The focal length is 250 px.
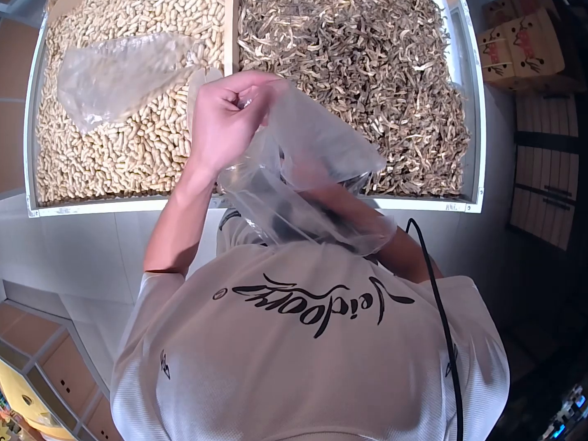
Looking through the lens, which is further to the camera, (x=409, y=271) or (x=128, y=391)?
(x=409, y=271)

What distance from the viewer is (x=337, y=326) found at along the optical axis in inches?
8.49

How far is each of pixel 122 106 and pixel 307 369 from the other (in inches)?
23.92

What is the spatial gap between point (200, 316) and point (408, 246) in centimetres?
37.7

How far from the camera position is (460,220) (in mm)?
1918

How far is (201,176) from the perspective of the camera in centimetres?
24.1

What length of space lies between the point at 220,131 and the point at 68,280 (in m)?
2.620

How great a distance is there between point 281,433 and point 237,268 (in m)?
0.216

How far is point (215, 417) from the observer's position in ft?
0.446

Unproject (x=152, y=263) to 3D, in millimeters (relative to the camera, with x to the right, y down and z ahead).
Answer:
(-208, 63, 328)

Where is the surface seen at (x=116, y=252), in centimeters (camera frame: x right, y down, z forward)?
(-136.2, 23.4, 158.1)

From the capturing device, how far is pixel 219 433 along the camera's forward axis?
0.410 ft

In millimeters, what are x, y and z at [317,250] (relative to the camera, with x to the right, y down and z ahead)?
(35, 43, 367)

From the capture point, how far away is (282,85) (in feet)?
0.694

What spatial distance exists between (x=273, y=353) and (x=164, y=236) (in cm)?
21.5

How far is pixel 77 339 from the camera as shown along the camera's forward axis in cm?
190.5

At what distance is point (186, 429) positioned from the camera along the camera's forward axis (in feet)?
0.427

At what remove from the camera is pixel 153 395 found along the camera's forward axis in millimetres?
156

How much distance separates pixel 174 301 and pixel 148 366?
0.096 metres

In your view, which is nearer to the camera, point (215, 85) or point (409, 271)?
point (215, 85)
